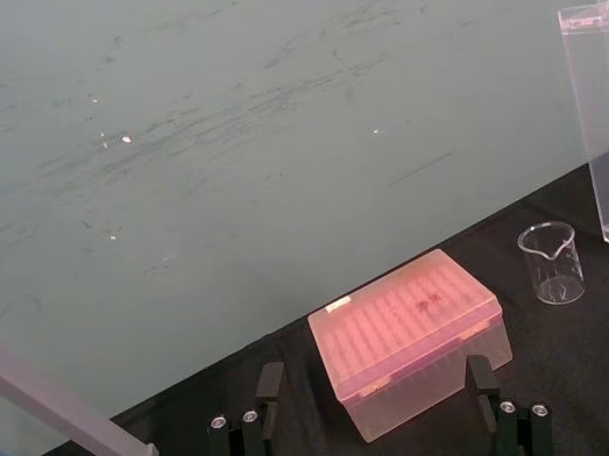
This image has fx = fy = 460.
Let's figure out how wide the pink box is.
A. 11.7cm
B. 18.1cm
A. 11.7cm
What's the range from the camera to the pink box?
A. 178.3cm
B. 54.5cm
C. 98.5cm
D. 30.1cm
D. 30.1cm
